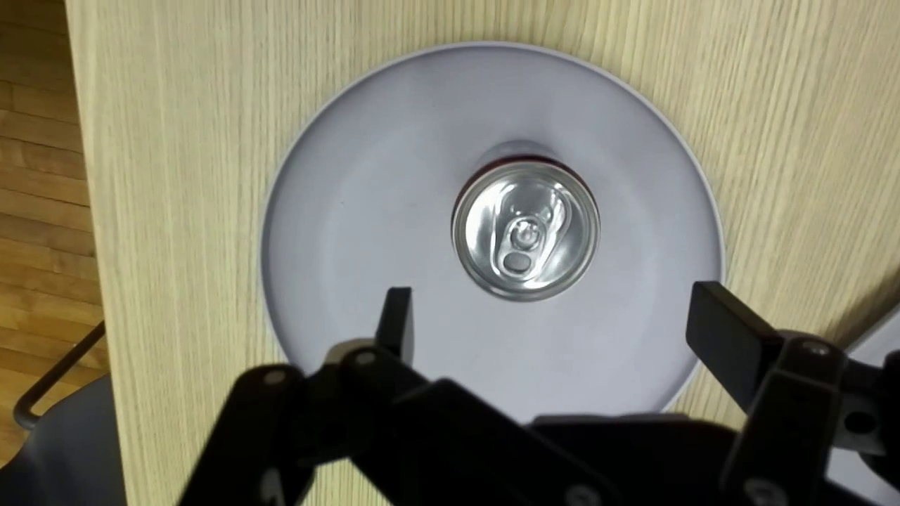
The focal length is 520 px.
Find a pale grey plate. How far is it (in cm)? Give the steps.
Pixel: (582, 352)
Edges: (277, 176), (722, 278)
Size in pixels = sqrt((722 - 277)^2 + (278 - 176)^2) = 457 px
Physical size ≈ 25.4 cm
Distance = focal length * physical size / size in pixels = 520 * 25.4 / 457 = 28.9 cm
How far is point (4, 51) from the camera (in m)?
1.052
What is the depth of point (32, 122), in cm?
109.5
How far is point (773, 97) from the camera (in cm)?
26.7
